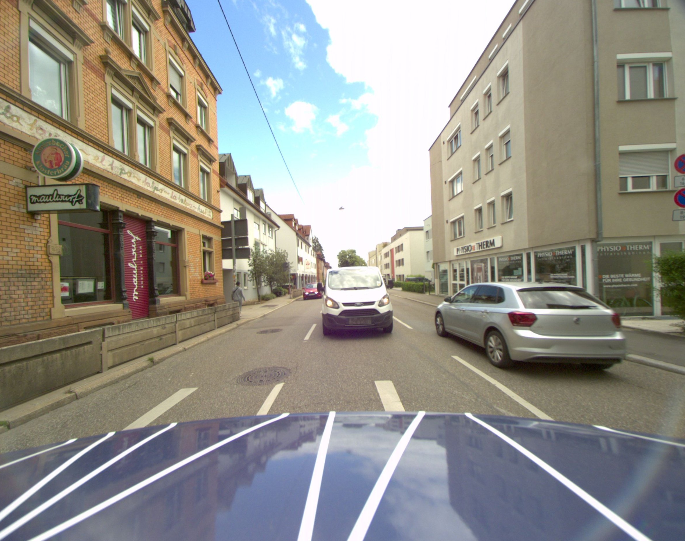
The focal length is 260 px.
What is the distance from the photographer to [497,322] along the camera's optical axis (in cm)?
445

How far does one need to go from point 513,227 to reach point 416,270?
1326 inches

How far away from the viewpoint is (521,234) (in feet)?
37.2

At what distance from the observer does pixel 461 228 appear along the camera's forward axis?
17294 millimetres

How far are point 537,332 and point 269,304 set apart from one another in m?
18.4

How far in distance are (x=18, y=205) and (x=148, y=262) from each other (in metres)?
3.55

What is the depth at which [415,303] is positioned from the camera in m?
17.5

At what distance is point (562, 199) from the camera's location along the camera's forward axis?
366 inches

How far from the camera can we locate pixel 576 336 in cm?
310

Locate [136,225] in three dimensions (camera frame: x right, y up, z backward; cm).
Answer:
(-642, 139, -801)

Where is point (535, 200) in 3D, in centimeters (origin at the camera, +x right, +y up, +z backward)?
(739, 267, -1060)

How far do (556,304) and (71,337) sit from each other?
9.04 metres

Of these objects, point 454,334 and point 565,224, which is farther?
point 565,224

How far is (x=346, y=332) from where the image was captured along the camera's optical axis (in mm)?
7245

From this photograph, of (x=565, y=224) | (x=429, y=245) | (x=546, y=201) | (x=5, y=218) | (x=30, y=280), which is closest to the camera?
(x=5, y=218)

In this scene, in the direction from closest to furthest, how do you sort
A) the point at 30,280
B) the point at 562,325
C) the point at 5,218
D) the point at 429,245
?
the point at 562,325 < the point at 5,218 < the point at 30,280 < the point at 429,245

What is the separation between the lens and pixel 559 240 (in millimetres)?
9428

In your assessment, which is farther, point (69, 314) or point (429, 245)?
point (429, 245)

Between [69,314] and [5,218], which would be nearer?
[5,218]

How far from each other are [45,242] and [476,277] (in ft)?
56.3

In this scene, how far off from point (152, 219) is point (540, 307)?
1028cm

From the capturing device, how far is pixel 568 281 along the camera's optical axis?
929 centimetres

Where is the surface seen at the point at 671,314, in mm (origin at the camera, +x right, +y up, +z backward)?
(7258, -987, -6097)
